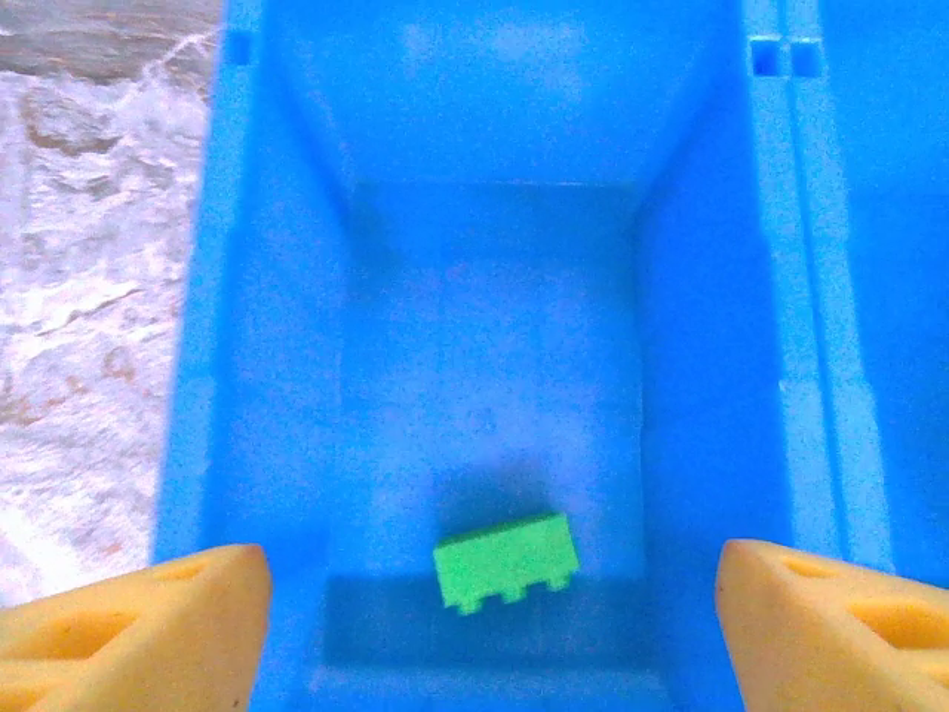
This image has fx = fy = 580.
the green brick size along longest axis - 2 in
